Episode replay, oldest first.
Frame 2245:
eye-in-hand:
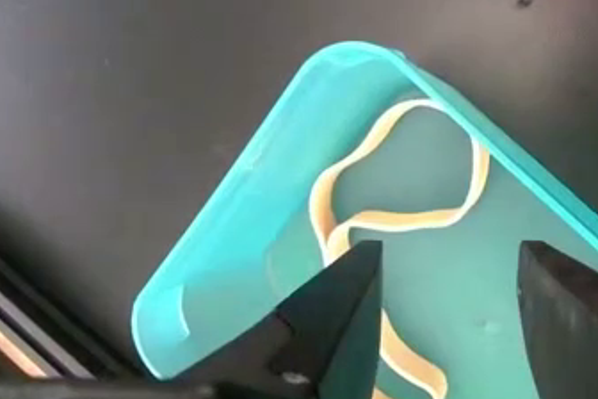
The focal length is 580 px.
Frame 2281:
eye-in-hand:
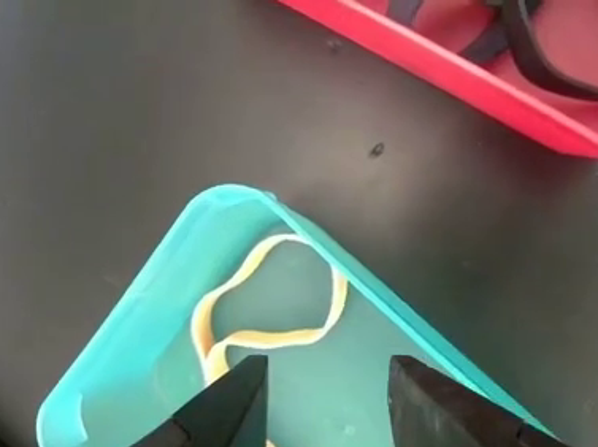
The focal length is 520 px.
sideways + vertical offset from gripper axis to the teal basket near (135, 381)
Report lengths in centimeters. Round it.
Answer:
Left 7 cm and down 6 cm.
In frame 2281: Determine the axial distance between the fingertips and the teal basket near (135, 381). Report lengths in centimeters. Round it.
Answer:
Around 11 cm.
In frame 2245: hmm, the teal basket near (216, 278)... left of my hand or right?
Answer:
Left.
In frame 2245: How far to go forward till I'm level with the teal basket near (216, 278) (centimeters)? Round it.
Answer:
Around 9 cm.
